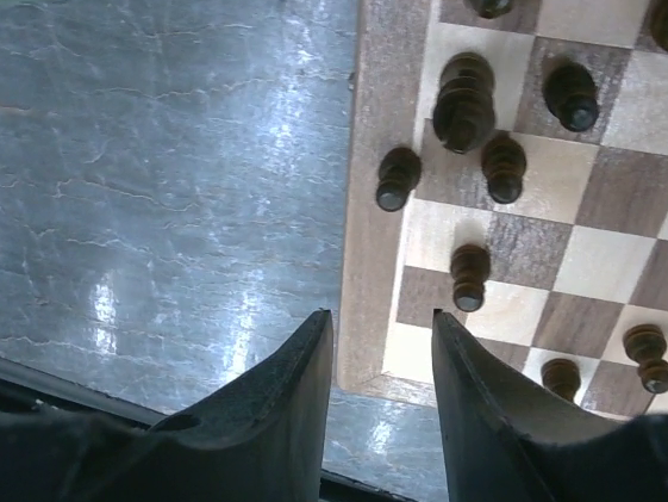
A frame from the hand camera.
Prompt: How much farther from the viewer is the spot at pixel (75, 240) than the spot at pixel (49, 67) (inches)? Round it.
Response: 2

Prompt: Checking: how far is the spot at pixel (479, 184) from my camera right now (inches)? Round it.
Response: 7

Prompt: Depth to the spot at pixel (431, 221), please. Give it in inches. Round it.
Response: 8

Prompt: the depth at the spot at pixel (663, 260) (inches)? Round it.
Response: 7

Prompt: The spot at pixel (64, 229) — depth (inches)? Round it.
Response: 11

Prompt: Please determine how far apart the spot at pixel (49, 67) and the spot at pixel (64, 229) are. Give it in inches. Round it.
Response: 3

